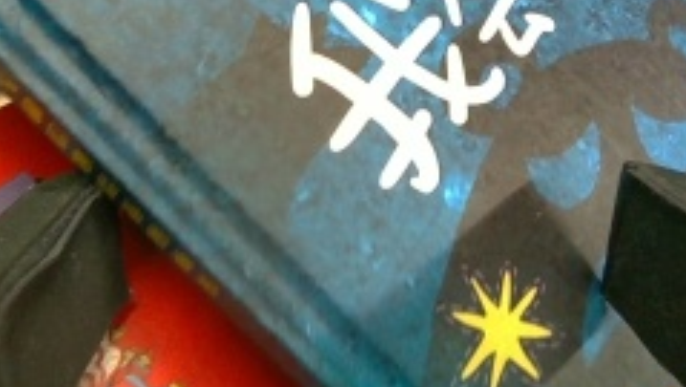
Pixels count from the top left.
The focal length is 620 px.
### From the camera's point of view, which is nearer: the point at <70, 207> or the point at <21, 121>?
The point at <70, 207>

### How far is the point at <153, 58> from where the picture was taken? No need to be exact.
8 centimetres

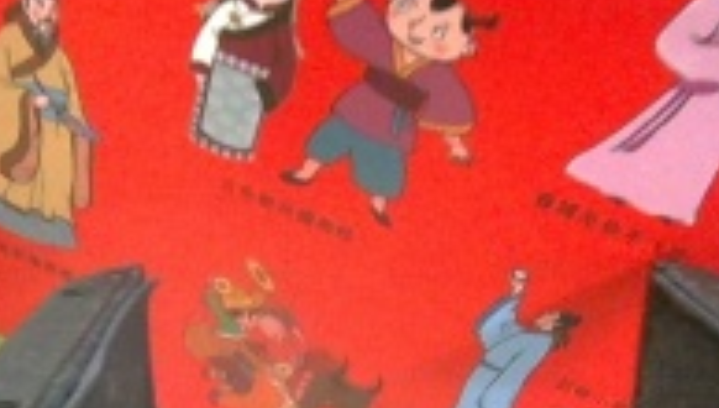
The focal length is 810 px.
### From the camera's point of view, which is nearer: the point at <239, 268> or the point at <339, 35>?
The point at <339, 35>

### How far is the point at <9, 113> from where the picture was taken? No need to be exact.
12 centimetres

